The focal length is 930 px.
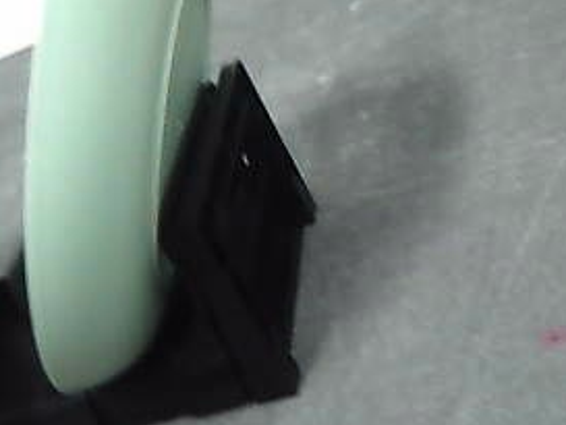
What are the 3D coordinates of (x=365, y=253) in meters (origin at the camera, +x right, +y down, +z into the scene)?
(0.034, 0.017, 0.380)

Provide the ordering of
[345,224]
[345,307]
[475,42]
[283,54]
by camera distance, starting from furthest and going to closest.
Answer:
[283,54] > [475,42] > [345,224] > [345,307]

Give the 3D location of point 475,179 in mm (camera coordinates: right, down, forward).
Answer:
(80, -14, 387)

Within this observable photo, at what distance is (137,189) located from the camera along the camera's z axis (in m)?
0.268

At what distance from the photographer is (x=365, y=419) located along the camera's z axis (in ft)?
1.003

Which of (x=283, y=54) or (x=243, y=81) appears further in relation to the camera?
(x=283, y=54)

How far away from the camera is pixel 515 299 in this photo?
0.320m

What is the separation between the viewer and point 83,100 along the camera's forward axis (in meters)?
0.248

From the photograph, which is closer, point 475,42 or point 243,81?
point 243,81

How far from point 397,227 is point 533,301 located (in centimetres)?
8.3

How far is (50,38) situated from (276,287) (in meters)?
0.145

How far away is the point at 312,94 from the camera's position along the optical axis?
51.7 cm

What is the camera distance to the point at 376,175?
42.4cm

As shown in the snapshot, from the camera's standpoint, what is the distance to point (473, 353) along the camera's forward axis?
12.15 inches

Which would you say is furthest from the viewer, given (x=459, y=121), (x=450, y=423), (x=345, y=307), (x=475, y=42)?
(x=475, y=42)

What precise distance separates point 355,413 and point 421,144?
0.520 ft

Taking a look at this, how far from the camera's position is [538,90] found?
0.421 meters

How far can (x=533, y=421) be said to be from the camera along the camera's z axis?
0.275 meters

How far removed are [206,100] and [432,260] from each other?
0.105 metres

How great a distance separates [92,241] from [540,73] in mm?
253

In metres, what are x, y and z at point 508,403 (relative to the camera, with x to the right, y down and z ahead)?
(0.070, 0.059, 0.284)

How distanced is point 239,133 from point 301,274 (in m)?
0.068

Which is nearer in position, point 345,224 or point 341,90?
point 345,224
